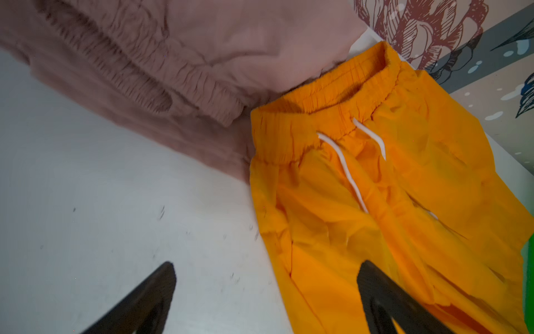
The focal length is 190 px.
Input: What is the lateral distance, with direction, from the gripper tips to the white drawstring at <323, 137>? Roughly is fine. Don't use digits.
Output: Right by seventy millimetres.
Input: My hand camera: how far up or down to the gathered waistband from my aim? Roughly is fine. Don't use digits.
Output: Up by forty millimetres.
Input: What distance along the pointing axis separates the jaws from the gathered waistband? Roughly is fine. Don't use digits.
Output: One hundred seventy-nine millimetres.
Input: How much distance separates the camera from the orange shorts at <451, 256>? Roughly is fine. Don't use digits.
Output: Two hundred sixty-five millimetres.
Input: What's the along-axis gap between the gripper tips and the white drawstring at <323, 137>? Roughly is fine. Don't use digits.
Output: One hundred forty-seven millimetres.
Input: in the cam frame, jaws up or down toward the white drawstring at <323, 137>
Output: Up.
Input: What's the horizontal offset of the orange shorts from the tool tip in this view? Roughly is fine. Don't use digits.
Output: Right by two hundred sixty-four millimetres.
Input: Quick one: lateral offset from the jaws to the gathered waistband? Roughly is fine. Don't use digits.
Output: Right by seventy-three millimetres.
